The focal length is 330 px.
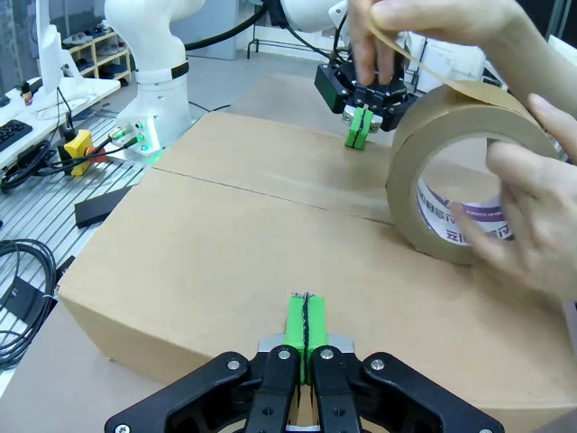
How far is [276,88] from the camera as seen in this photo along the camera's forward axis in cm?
66.5

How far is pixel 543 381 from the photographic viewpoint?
0.455 ft

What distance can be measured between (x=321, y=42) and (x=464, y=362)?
4019 mm

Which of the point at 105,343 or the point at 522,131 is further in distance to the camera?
the point at 105,343

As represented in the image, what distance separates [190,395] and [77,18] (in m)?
3.57

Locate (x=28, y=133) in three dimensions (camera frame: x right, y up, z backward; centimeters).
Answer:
(-68.7, 23.3, -62.5)

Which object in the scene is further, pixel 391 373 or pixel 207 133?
pixel 207 133

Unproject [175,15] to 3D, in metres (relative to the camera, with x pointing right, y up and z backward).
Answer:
(-0.229, 0.403, -0.516)

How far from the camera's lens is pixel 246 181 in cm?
24.9

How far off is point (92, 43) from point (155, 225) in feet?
9.64

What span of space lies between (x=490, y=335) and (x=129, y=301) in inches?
8.29

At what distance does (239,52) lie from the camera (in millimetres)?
3625

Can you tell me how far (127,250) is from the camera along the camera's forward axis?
185mm

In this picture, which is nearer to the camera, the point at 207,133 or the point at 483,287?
the point at 483,287

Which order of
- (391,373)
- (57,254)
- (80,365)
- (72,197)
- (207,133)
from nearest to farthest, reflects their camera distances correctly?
1. (391,373)
2. (80,365)
3. (207,133)
4. (57,254)
5. (72,197)

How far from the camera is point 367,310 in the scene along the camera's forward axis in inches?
6.81

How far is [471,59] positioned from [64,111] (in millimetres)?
4075

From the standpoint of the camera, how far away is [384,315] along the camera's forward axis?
171 millimetres

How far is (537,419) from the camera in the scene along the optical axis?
13.8 centimetres

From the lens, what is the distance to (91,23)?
2.33 m

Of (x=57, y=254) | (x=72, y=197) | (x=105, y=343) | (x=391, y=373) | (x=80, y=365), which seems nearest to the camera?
(x=391, y=373)

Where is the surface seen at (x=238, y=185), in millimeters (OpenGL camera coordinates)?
(-42, 29, -244)

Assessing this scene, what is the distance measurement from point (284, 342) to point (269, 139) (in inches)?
8.86
